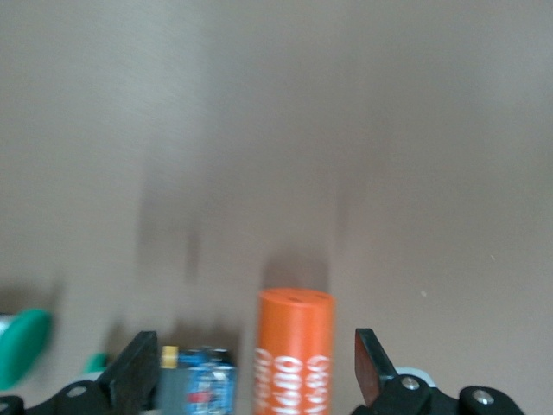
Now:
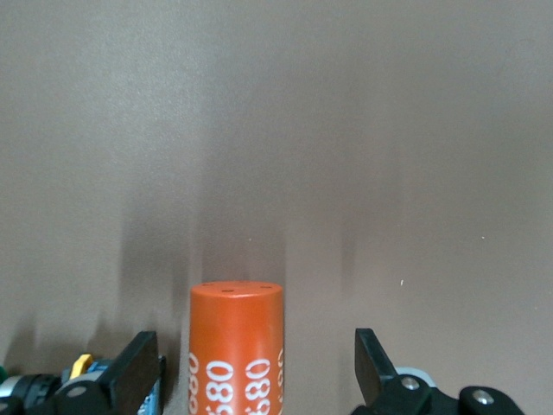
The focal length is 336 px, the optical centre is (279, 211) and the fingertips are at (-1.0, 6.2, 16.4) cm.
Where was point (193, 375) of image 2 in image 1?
[265, 367]
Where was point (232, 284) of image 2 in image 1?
[293, 292]
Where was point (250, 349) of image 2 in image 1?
[311, 347]
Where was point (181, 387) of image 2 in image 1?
[245, 376]
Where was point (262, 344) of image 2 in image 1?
[320, 343]
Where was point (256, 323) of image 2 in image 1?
[316, 327]
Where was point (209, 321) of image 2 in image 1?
[277, 323]
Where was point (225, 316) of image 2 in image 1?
[292, 320]
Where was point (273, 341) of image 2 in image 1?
[329, 342]
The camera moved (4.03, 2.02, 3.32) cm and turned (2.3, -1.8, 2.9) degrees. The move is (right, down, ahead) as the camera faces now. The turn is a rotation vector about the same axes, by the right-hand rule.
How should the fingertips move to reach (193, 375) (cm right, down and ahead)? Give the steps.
In image 1: (265, 367)
Lens distortion: small
With the camera's turn undone = (265, 367) rotated by (-2.3, 1.8, -2.9) degrees = (284, 384)
Shift in x = 284 − 193 = 91 px
Pixels from centre = 284 − 279 = 5 px
Depth = (focal length × move right − pixels from centre × move ahead) / shift = (336 × 4.03 − 5 × 3.32) / 91 = (1354.08 − 16.6) / 91 = 1337.48 / 91 = 14.7 cm
Right of the camera = (x − centre x) × depth / focal length = (193 − 279) × 14.7 / 336 = -3.8 cm
Down from the camera = (y − centre y) × depth / focal length = (375 − 211) × 14.7 / 336 = 7.2 cm
Offset = (right, down, depth) − fingertips = (-3.8, 7.2, 14.7) − (-1.0, 6.2, 16.4) = (-2.8, 1.0, -1.7) cm
Would closing now pinch that exact spot? maybe
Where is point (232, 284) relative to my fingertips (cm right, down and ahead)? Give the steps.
In image 1: (293, 292)
Lens distortion: small
With the camera's turn undone = (293, 292) rotated by (-2.3, 1.8, -2.9) degrees = (308, 305)
Shift in x = 308 − 232 = 76 px
Pixels from centre = 308 − 279 = 29 px
Depth = (focal length × move right − pixels from centre × move ahead) / shift = (336 × 4.03 − 29 × 3.32) / 76 = (1354.08 − 96.28) / 76 = 1257.8 / 76 = 16.6 cm
Right of the camera = (x − centre x) × depth / focal length = (232 − 279) × 16.6 / 336 = -2.3 cm
Down from the camera = (y − centre y) × depth / focal length = (284 − 211) × 16.6 / 336 = 3.6 cm
Offset = (right, down, depth) − fingertips = (-2.3, 3.6, 16.6) − (-1.0, 6.2, 16.4) = (-1.3, -2.6, 0.2) cm
Would closing now pinch that exact spot? no
